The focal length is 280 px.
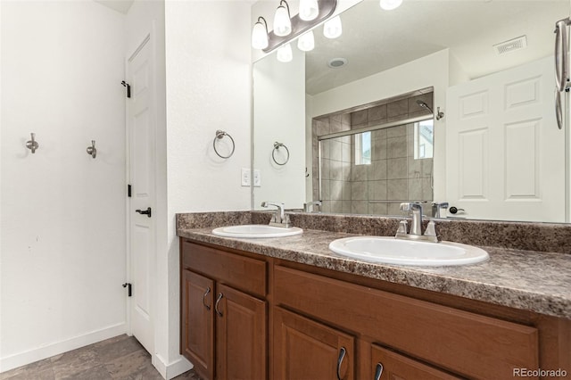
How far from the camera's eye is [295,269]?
38.2 inches

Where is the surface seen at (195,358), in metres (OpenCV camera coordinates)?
(-0.46, 0.87, 1.46)

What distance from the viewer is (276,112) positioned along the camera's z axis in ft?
6.47

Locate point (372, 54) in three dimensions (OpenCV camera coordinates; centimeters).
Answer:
(45, -70, 145)

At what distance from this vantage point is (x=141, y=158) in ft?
6.32

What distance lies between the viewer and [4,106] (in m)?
1.67

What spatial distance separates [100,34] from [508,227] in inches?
106

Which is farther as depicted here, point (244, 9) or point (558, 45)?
point (244, 9)

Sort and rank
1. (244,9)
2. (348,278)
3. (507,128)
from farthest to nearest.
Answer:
(244,9)
(507,128)
(348,278)

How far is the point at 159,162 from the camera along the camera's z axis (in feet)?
5.38

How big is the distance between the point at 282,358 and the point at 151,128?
58.0 inches

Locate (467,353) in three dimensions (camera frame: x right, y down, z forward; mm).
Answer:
(383, 345, 593)

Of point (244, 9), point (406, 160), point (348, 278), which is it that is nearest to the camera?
point (348, 278)

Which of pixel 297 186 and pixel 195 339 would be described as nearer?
pixel 195 339

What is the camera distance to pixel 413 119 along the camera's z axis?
129cm

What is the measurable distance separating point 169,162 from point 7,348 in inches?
57.8

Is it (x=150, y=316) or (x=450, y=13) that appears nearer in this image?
(x=450, y=13)

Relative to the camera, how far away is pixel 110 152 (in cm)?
208

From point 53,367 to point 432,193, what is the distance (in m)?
2.31

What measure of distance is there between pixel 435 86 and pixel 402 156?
323 mm

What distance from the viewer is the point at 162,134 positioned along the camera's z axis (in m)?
1.60

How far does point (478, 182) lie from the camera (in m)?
1.08

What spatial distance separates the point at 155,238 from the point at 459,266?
1.58 m
